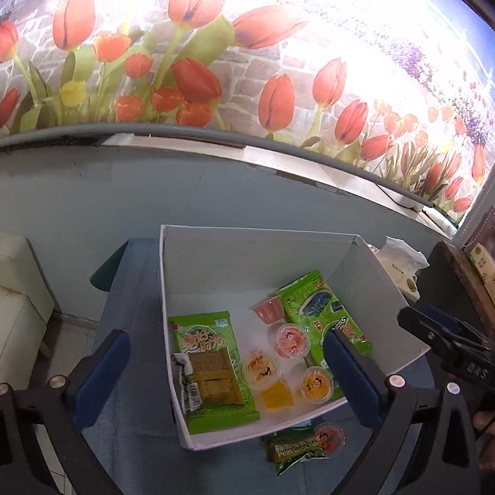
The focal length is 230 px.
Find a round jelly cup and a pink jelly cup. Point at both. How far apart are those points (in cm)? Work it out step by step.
Round jelly cup: pixel (284, 344), depth ≈ 26.9 cm
Pink jelly cup: pixel (269, 310), depth ≈ 31.3 cm
Offset in the image plane ≈ 3.7 cm
Depth offset = 31.3 − 26.9 = 4.4 cm
Distance = √(offset in the image plane² + depth offset²) = √(3.7² + 4.4²) = 5.7 cm
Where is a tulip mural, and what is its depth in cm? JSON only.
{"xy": [250, 88], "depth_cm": 28.1}
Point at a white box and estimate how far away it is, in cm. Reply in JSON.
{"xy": [212, 269], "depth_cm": 29.4}
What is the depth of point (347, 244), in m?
0.33
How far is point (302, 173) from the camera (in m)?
0.43
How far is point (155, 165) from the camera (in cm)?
39.1
